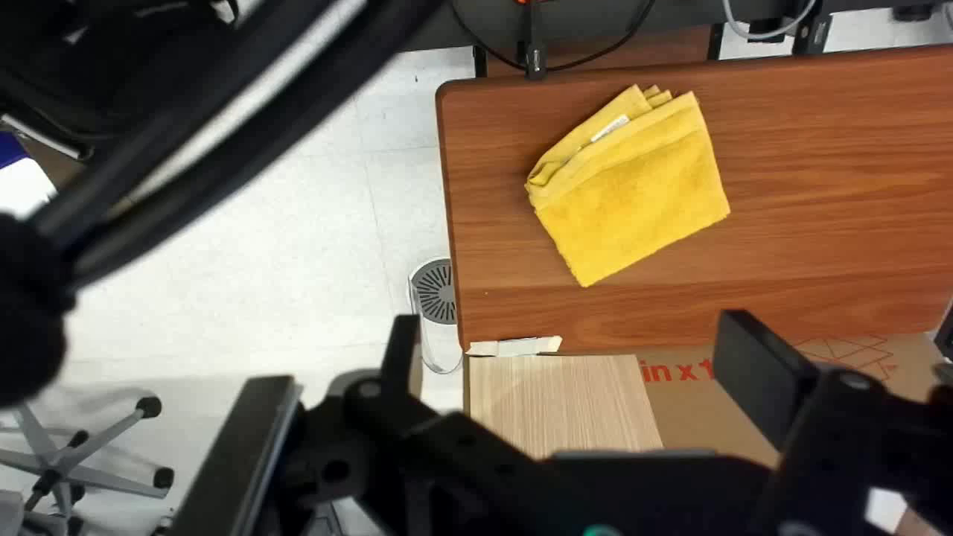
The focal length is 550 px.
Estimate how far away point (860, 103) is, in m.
0.533
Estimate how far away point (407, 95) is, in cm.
124.9
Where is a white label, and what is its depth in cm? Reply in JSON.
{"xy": [620, 121], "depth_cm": 53.0}
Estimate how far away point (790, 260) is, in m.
0.627
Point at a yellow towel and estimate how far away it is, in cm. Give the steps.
Position in the image: (623, 183)
Edges: (541, 221), (709, 136)
Size in the image = √((709 − 541)² + (221 − 136)²) = 188 px
Actual size ≈ 18.2 cm
Depth = focal length × actual size / size in the image = 550 × 18.2 / 188 = 53.2 cm
